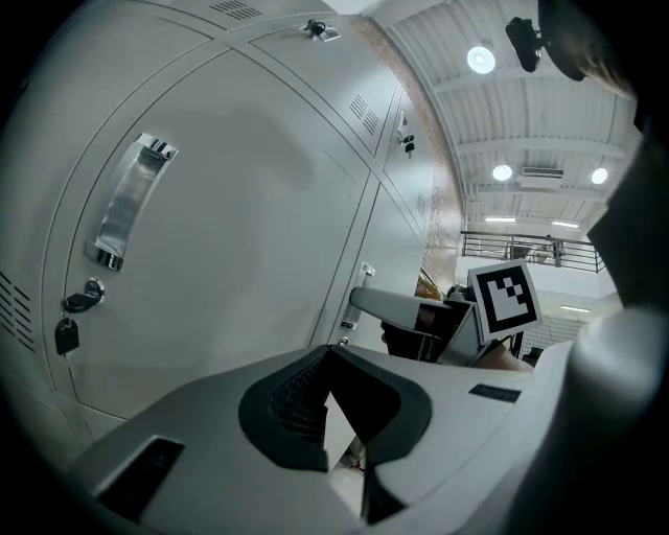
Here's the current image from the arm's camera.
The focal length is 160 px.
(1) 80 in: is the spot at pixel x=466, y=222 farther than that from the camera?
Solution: yes
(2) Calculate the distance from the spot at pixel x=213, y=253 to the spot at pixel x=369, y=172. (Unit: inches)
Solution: 9.7 in
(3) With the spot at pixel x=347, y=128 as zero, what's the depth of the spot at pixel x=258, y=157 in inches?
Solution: -2.7 in
